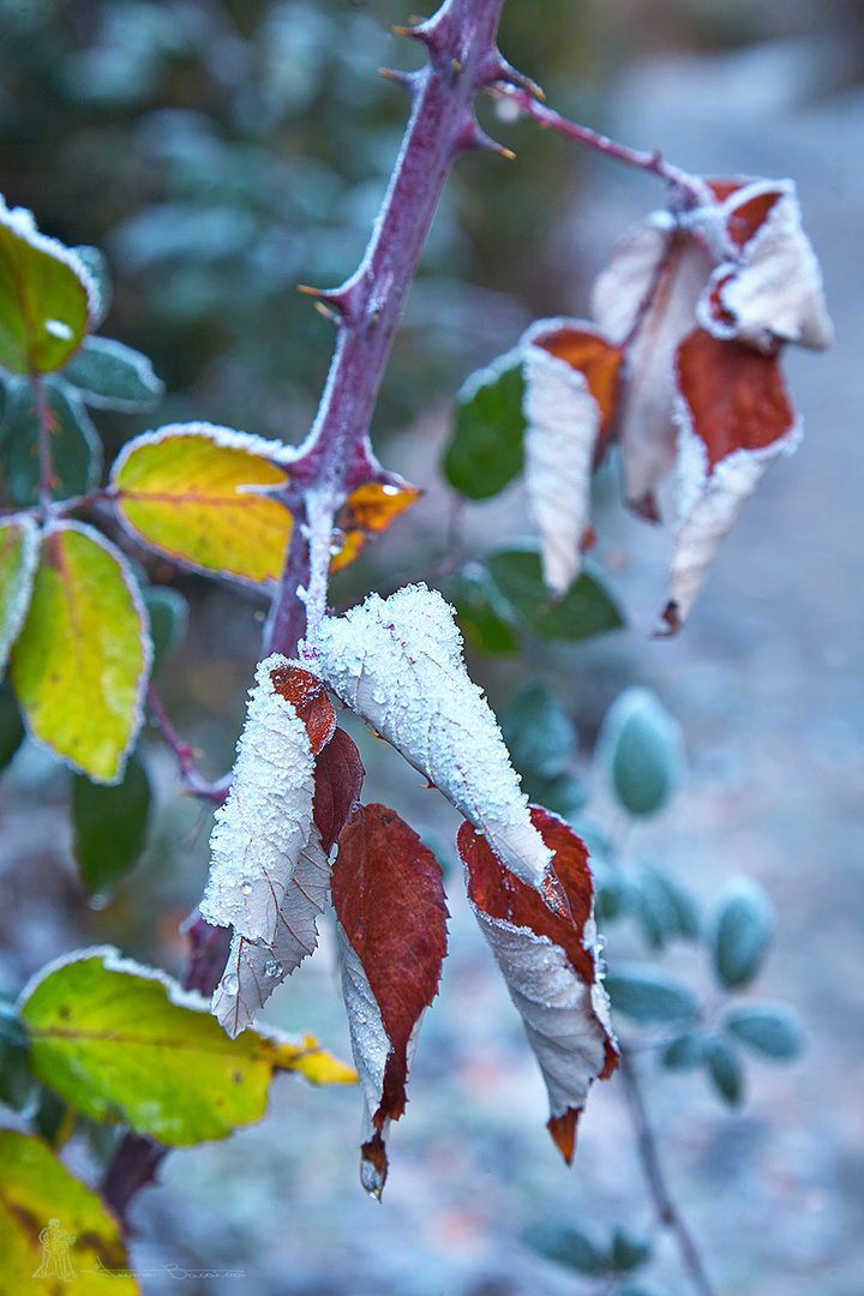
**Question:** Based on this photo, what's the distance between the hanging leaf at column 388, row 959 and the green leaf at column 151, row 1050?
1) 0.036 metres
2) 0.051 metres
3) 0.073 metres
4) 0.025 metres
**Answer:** 3

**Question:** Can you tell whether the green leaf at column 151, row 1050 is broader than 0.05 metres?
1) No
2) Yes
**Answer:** 1

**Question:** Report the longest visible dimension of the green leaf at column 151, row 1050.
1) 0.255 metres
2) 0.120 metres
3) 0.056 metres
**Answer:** 3

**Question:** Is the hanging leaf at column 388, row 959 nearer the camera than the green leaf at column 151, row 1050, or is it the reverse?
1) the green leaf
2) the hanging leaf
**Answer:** 2

